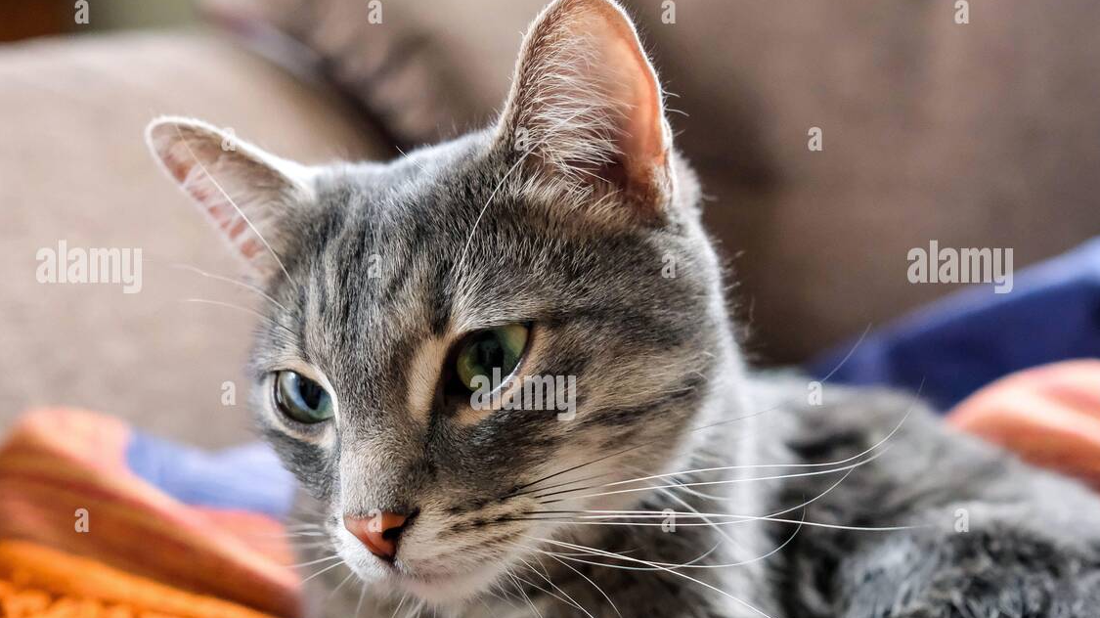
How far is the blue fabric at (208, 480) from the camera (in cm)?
35.6
